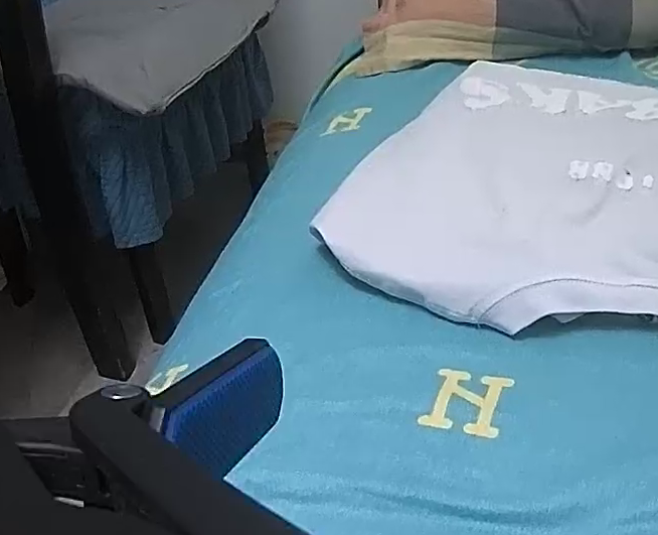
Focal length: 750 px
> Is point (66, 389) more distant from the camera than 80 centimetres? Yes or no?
yes
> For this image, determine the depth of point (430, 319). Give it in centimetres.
~45.8 centimetres
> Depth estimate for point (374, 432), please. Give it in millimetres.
~389 millimetres
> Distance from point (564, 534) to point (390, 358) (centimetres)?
~15.1 centimetres
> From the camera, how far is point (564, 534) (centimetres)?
~32.2 centimetres
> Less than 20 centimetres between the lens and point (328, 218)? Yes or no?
no
